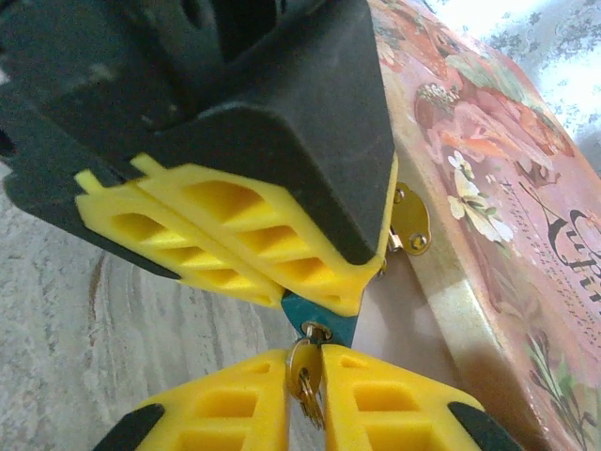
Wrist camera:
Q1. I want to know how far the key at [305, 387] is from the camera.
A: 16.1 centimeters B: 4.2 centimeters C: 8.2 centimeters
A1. C

